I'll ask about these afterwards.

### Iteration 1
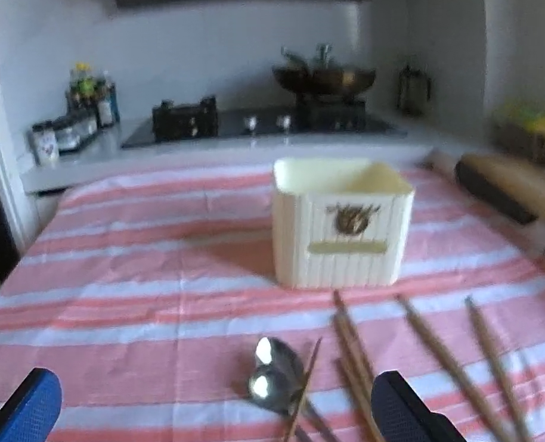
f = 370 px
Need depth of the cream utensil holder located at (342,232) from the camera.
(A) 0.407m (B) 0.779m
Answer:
A
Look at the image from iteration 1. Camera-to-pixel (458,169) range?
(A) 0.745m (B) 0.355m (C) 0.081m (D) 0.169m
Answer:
A

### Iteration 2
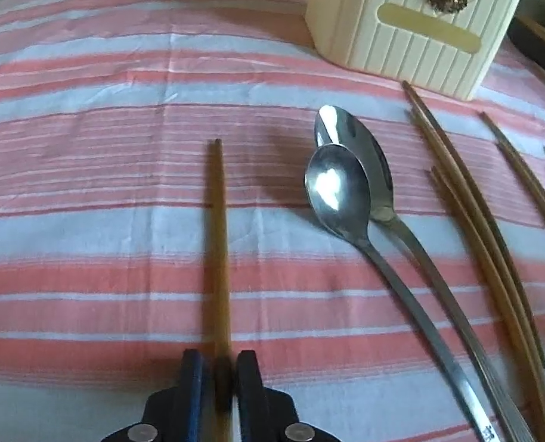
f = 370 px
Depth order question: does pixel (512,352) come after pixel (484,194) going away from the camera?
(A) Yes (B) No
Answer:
B

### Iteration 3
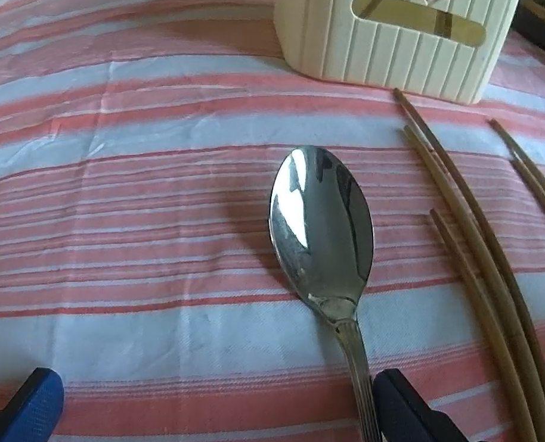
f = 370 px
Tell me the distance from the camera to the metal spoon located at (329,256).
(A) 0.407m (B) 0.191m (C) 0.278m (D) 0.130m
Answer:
D
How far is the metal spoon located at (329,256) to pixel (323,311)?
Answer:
0.020m

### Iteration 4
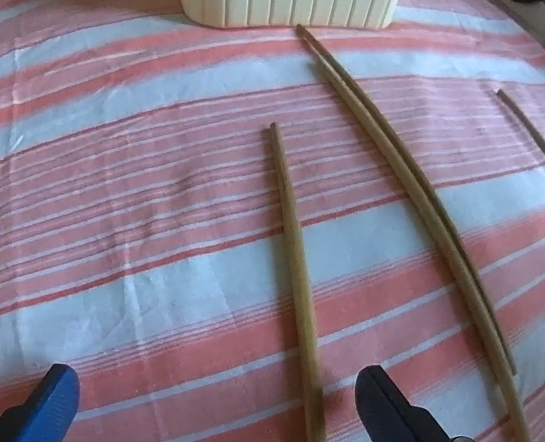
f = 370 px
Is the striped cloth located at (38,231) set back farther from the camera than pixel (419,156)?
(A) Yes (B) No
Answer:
B
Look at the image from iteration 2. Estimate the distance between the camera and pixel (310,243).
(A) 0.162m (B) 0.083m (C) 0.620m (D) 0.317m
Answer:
A
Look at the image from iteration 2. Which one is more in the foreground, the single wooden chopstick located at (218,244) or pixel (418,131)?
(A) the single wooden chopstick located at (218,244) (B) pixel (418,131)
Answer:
A
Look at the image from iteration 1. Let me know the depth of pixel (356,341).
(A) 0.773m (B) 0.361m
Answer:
B
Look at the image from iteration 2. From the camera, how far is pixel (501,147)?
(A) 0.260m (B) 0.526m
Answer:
A
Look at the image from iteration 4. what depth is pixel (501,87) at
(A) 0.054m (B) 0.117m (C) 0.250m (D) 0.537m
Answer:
C
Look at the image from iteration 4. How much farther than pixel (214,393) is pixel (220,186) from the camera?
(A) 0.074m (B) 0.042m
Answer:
B
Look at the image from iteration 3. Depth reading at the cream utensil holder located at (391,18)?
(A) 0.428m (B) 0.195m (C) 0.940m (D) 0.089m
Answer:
B
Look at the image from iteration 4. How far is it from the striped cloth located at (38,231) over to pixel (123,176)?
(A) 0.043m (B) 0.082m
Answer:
A
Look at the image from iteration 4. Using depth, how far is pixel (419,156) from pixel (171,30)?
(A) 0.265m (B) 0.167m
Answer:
B
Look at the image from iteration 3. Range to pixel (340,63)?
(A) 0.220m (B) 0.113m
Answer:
A
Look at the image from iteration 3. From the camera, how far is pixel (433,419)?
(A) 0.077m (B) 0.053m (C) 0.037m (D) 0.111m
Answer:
A
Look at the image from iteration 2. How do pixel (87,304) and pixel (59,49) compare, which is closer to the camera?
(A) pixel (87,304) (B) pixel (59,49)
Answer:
A
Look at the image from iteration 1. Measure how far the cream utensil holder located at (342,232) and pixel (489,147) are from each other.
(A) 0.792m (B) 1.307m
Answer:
A
